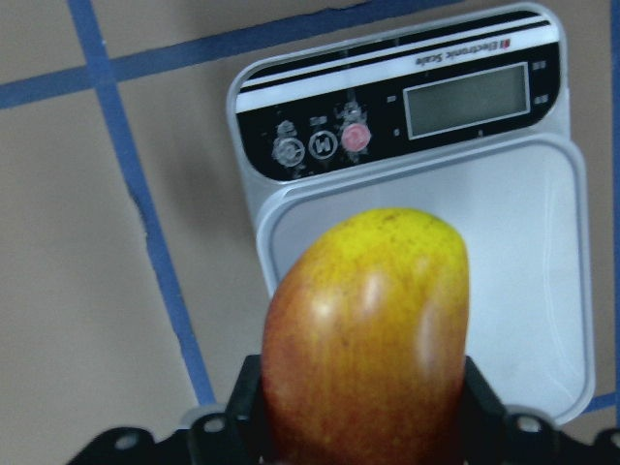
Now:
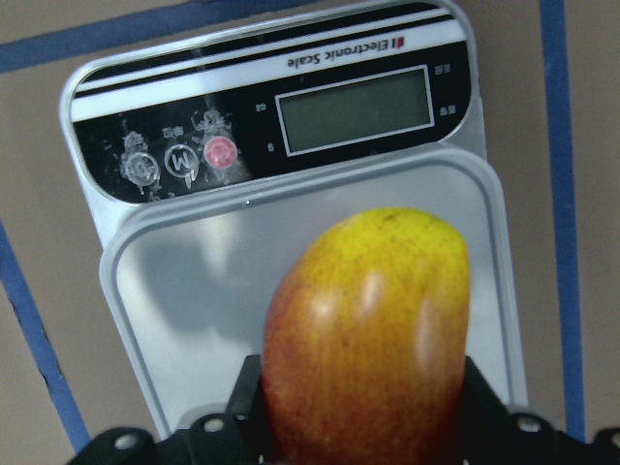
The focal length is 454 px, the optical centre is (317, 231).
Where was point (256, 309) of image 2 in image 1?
hidden
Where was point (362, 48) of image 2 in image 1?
[476, 49]
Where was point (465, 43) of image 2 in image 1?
[558, 43]
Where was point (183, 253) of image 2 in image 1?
[324, 222]
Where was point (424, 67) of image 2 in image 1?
[524, 64]
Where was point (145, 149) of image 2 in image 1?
[295, 135]
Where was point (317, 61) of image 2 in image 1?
[439, 60]
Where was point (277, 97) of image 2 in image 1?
[405, 90]
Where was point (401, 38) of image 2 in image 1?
[508, 40]
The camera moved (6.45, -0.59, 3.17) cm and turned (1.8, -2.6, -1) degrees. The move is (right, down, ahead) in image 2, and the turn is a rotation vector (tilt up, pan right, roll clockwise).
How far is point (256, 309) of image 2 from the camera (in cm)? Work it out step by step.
Match in image 1: hidden, so can't triangulate
Depth ≈ 18.3 cm
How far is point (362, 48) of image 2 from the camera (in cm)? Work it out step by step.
Match in image 1: (476, 49)
Lens distortion: small
Corrected for the turn = (476, 49) rotated by (-1.8, 2.6, 1) degrees = (501, 65)
Parallax in x = 501 - 362 = 139 px
Pixels from centre = 501 - 317 = 184 px
Depth = (focal length * move right - pixels from centre * move ahead) / parallax = (454 * 6.45 - 184 * 3.17) / 139 = (2928.3 - 583.28) / 139 = 2345.02 / 139 = 16.9 cm
